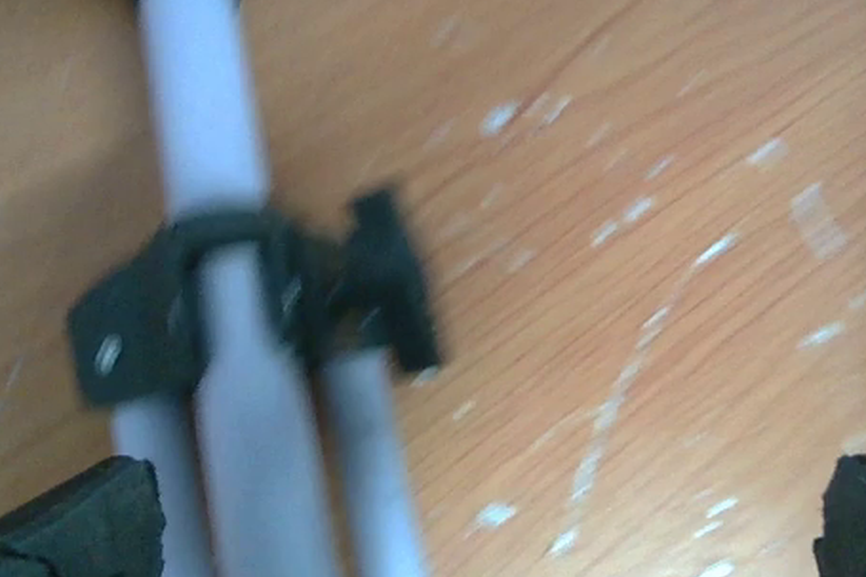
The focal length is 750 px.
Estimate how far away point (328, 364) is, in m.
0.157
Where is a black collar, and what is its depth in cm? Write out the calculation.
Location: (181, 315)
Edges: (68, 317), (426, 278)
Span in the image = sqrt((426 - 68)**2 + (317 - 278)**2) = 360 px
Actual span ~ 6.8 cm
Distance from the camera = focal length * actual span / span in the image = 750 * 6.8 / 360 = 14.2 cm
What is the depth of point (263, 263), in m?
0.135
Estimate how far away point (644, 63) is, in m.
0.209
